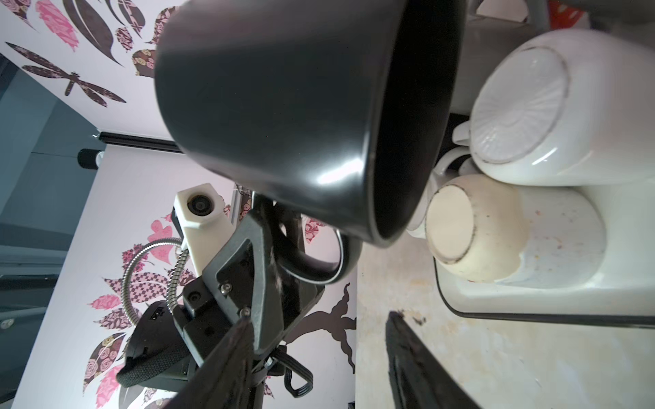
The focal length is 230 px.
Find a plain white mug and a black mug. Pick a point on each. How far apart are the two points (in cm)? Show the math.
Plain white mug: pixel (563, 117), depth ≈ 12.8 cm
Black mug: pixel (303, 91), depth ≈ 5.9 cm
Difference in the image plane ≈ 14.1 cm
Depth difference = 12.8 - 5.9 = 6.9 cm
Distance = √(difference in the image plane² + depth difference²) = √(14.1² + 6.9²) = 15.7 cm
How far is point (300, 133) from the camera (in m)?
0.062
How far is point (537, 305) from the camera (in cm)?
21.0
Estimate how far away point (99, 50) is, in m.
0.524
